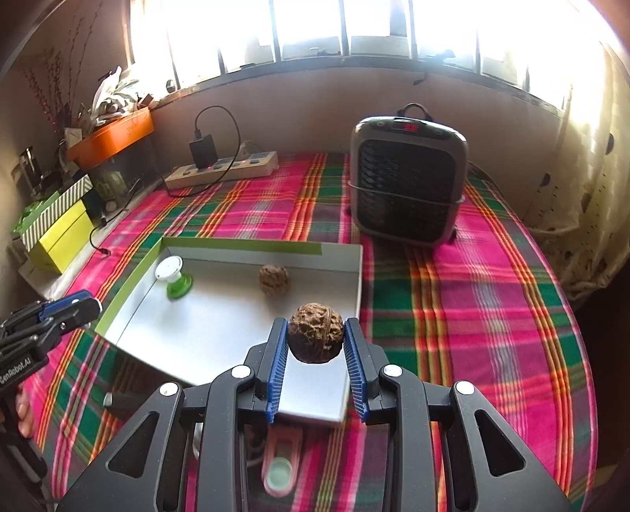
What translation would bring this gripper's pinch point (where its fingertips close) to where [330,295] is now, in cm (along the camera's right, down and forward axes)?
(1.4, -0.8, 8.9)

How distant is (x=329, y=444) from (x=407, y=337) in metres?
0.10

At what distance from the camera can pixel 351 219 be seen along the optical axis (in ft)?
0.98

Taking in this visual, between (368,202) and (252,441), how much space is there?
0.23 metres

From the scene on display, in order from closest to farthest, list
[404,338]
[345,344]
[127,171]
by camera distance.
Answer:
[345,344] < [404,338] < [127,171]

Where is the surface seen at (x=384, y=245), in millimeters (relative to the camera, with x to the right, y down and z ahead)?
(79, -20, 258)

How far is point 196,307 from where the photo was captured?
22.0cm

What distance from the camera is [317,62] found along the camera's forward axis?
1.173 feet

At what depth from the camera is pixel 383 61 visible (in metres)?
0.33

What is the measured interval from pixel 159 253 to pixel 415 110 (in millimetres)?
510

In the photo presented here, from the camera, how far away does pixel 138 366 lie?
0.573ft

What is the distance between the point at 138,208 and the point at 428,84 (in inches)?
26.07

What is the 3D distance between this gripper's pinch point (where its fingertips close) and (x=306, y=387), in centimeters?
6.1

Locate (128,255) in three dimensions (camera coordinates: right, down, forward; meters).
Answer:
(-0.291, -0.014, 0.303)

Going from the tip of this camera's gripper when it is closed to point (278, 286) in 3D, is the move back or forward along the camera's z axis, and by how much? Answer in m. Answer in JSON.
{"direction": "forward", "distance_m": 0.079}

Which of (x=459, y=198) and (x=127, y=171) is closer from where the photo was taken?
(x=459, y=198)

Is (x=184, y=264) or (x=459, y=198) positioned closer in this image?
(x=459, y=198)

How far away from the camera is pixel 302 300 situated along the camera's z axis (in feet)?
0.71

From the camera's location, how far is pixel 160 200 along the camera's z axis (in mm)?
434

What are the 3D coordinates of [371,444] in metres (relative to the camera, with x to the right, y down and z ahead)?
(0.039, 0.120, 0.126)

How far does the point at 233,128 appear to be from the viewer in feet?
1.57

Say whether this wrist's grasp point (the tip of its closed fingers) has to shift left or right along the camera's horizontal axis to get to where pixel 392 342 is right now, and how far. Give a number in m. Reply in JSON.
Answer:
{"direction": "right", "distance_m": 0.062}

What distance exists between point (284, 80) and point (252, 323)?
47.0 centimetres

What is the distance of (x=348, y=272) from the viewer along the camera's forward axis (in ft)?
0.77

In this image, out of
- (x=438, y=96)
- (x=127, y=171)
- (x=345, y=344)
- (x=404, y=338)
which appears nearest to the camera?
(x=345, y=344)

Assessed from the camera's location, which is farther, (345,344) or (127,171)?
(127,171)

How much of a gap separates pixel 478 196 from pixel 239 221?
0.39 meters
